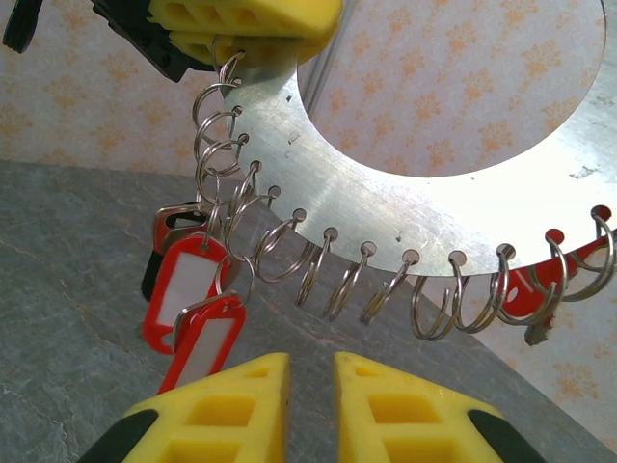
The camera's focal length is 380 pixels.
Tell me whether the jaws would still fall short of the red-tagged key located at (x=206, y=341) once pushed 6 centimetres along their axis. Yes or no?
no
Operator question: is the red-tagged key located at (x=206, y=341) on the right of the gripper? Yes or no?
no
